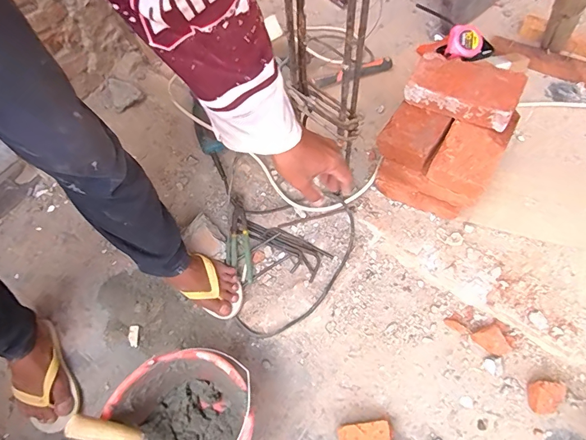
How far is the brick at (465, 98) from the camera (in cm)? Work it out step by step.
Opposite edges: (413, 71), (517, 104)
Physical size across the view ≈ 20.5 cm
Apparent size = √((517 - 413)² + (104 - 71)²) = 109 px
Focal length ≈ 390 px
Distance from the camera = focal length · physical size / apparent size = 390 · 20.5 / 109 = 73.3 cm
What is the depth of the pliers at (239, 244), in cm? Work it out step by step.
Opposite edges: (235, 204), (243, 283)
Physical size across the view ≈ 18.7 cm
Apparent size = √((243 - 235)² + (283 - 204)²) = 79 px
Distance from the camera = focal length · physical size / apparent size = 390 · 18.7 / 79 = 92.3 cm
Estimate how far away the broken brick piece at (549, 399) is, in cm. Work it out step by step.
Opposite edges: (527, 394), (566, 394)
Physical size across the view ≈ 7.3 cm
Apparent size = 566 - 527 = 39 px
Distance from the camera = focal length · physical size / apparent size = 390 · 7.3 / 39 = 73.0 cm
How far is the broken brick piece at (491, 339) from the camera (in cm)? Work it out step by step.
Opposite edges: (483, 326), (502, 355)
Physical size across the view ≈ 7.0 cm
Apparent size = √((502 - 483)² + (355 - 326)²) = 35 px
Distance from the camera = focal length · physical size / apparent size = 390 · 7.0 / 35 = 78.0 cm
